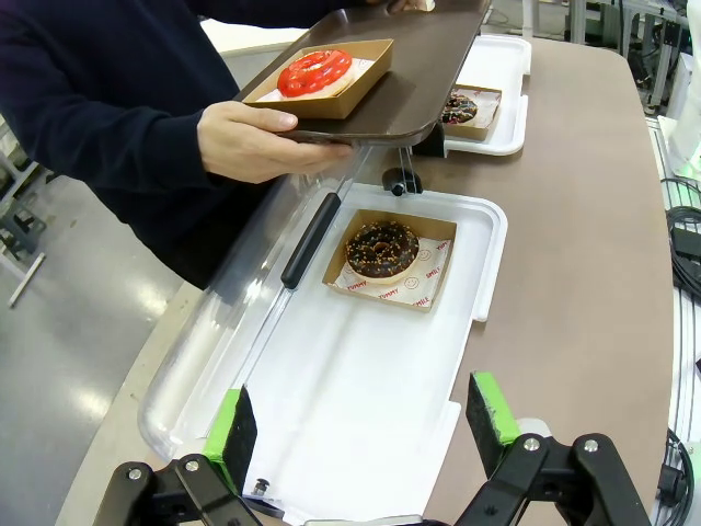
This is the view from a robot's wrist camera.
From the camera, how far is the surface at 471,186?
From where the picture was taken, the surface at 471,186 is about 57.0 centimetres away.
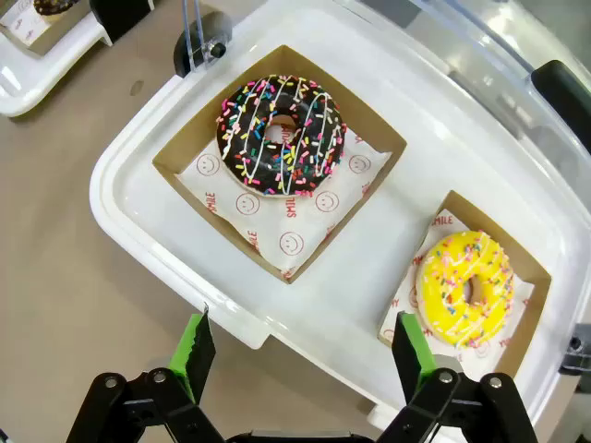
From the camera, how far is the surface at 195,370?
From where the picture was taken, the surface at 195,370 is about 10.9 centimetres away.
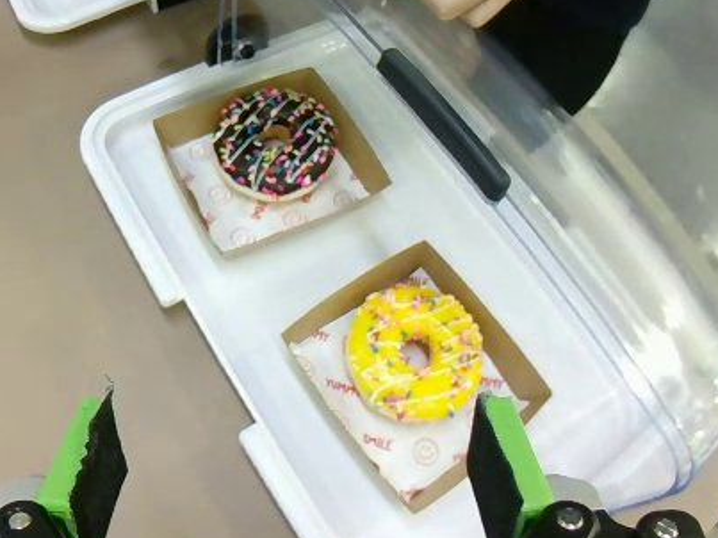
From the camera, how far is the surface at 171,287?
From where the picture was taken, the surface at 171,287 is about 41.9 centimetres away.
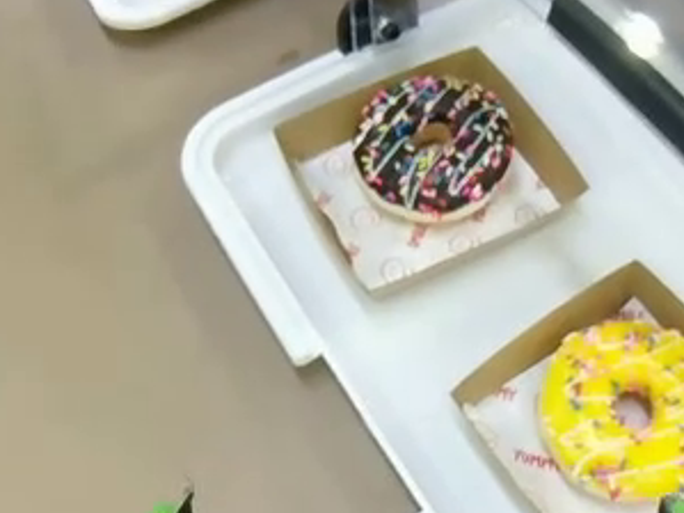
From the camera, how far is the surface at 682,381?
From where the picture was taken, the surface at 682,381 is about 37.9 centimetres away.
